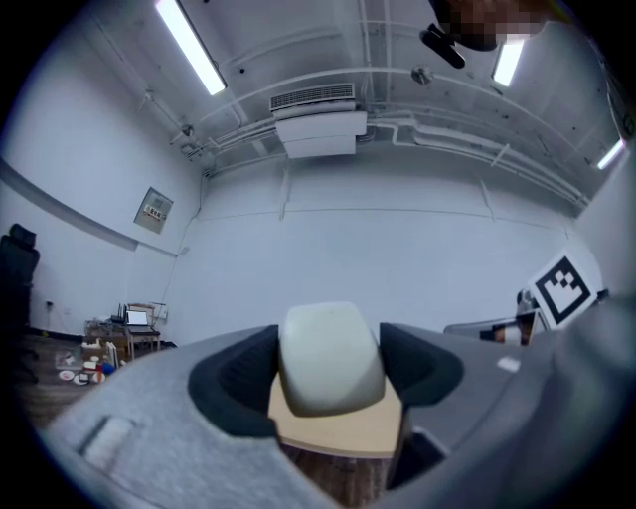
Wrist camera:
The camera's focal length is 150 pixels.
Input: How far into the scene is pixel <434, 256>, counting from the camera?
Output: 3.9 feet
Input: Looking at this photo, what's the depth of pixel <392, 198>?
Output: 4.7 feet
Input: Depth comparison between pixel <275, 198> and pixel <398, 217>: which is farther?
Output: Pixel <275, 198>
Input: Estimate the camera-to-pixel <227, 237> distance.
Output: 5.3 feet
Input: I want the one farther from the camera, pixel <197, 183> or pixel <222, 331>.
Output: Pixel <197, 183>
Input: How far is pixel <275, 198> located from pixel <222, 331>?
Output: 5.2 feet
